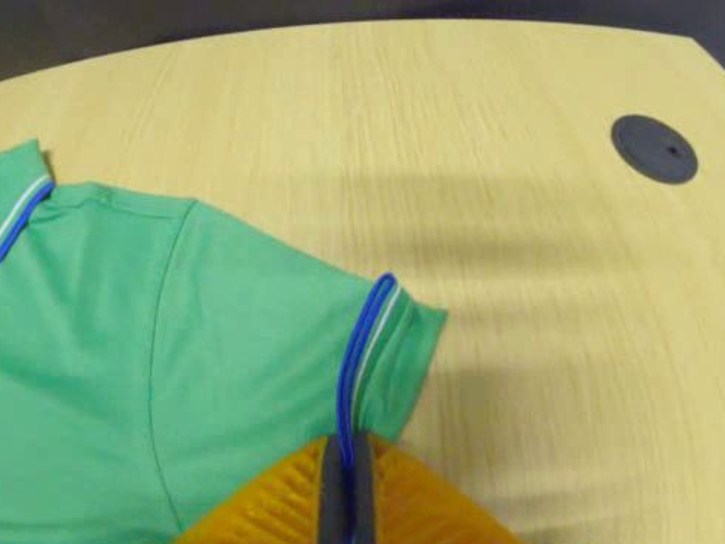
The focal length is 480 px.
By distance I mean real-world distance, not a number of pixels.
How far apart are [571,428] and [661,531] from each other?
0.198 ft

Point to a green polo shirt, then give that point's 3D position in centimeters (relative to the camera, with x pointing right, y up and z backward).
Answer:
[19,385], at (-13.5, -5.5, -14.7)

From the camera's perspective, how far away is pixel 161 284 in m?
0.177

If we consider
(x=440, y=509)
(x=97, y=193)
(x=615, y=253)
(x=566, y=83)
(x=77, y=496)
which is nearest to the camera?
(x=440, y=509)

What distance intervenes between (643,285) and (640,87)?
0.552 ft

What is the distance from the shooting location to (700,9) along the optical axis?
0.825 feet

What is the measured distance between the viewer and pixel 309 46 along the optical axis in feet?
0.865

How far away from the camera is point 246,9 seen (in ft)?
0.867

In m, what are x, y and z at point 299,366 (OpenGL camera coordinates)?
(-0.022, -0.038, -0.162)

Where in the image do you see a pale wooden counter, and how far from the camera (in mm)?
(580,312), 165 mm

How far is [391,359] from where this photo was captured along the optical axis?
0.160 metres

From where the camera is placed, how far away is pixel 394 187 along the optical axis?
0.200 meters

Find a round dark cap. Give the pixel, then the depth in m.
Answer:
(655, 149), 0.212 m

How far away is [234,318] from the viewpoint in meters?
0.171

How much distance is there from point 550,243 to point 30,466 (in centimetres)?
22.8

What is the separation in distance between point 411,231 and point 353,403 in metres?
0.080

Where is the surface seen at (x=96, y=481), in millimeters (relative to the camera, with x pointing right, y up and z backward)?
(-93, -88, -134)

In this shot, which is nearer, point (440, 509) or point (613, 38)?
point (440, 509)

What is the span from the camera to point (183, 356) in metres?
0.163

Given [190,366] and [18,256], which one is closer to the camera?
[190,366]
